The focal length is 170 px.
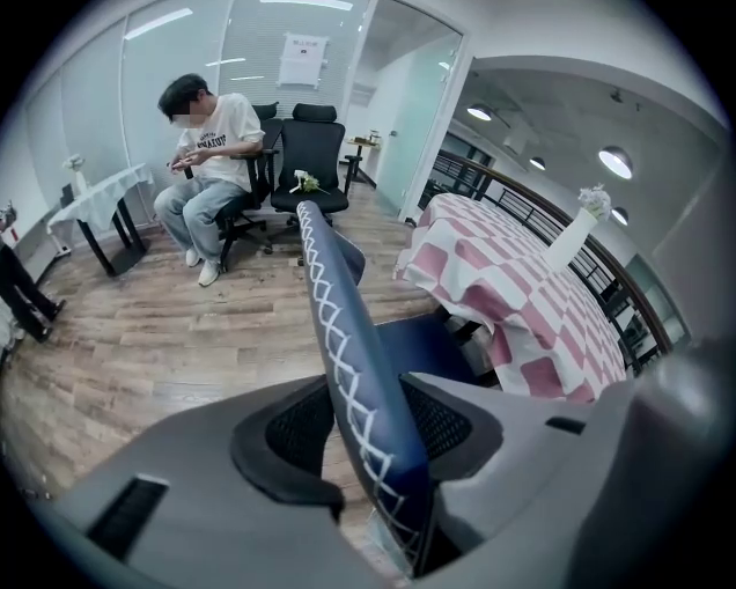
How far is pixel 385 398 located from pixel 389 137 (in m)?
3.16

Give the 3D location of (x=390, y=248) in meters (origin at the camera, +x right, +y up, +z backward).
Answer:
(0.219, 0.450, -1.656)

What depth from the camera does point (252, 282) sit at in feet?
3.42

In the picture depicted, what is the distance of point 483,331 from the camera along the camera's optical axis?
1200 mm

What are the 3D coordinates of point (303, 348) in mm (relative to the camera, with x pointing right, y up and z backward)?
(-329, -280, -847)

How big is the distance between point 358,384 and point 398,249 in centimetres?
170.2

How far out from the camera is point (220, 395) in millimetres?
594

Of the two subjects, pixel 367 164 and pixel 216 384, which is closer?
pixel 216 384

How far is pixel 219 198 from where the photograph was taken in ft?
2.31

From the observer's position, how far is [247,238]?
3.874 ft

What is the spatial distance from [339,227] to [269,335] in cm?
128.3

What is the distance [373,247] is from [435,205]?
1161mm

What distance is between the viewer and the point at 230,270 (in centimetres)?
106.2

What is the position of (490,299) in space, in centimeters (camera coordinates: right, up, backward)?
(20.8, -0.8, -26.4)

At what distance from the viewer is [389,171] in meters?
2.23

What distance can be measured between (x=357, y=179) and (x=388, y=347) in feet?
12.25

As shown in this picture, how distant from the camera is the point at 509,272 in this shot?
0.992ft

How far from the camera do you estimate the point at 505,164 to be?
14.278 feet

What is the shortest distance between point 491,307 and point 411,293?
1031 mm

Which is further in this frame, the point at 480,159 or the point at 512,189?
the point at 480,159

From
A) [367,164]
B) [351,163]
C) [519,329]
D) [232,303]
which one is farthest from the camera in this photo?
[367,164]

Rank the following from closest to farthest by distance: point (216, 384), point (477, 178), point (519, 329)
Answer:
point (519, 329)
point (216, 384)
point (477, 178)

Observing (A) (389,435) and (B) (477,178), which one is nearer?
(A) (389,435)
